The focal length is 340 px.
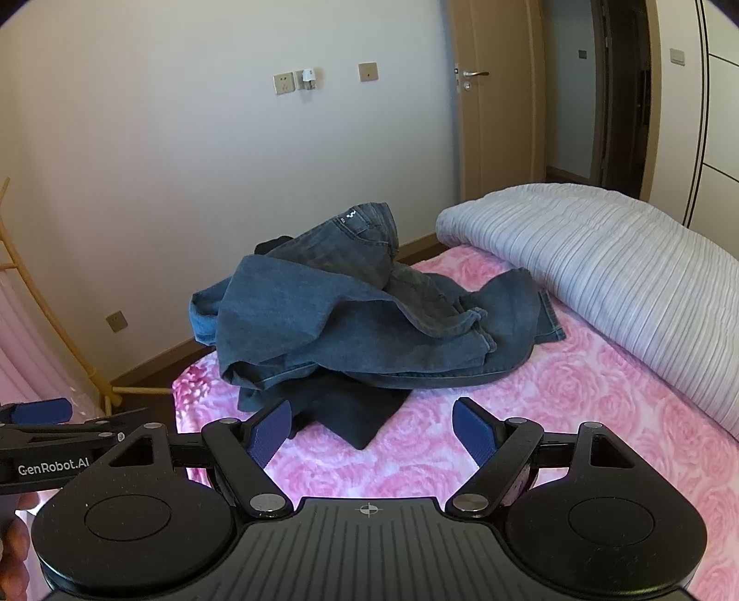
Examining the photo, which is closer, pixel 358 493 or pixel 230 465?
pixel 230 465

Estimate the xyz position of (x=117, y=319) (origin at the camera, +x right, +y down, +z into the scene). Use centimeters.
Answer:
(-115.3, -2.4, 131.5)

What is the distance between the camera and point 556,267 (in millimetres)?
686

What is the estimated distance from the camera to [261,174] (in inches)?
53.51

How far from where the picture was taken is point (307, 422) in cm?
54.3

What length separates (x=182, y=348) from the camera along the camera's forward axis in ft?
5.102

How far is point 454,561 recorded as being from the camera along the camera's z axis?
44 millimetres

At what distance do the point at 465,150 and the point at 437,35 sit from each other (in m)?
0.684

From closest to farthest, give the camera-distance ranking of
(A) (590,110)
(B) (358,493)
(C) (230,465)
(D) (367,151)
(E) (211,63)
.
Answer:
(C) (230,465) → (B) (358,493) → (E) (211,63) → (D) (367,151) → (A) (590,110)

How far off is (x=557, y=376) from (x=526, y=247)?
332 mm

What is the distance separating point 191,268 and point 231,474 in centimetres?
156.5

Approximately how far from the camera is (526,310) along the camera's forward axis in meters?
0.578

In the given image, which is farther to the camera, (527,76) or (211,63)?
(527,76)

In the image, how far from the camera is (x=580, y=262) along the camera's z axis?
64.8 cm

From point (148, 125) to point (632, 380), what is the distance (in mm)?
1713

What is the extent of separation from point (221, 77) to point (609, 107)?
3.340 metres

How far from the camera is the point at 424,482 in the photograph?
1.535ft

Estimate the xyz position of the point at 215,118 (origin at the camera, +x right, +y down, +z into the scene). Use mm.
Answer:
(-606, -839, 1129)

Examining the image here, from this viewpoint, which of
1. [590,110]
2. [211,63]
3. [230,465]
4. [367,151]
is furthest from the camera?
[590,110]

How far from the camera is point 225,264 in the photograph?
1.491 metres

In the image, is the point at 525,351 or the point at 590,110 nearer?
the point at 525,351

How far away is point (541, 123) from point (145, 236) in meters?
2.388

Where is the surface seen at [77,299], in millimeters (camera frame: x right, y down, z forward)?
(-1293, -115, 1156)
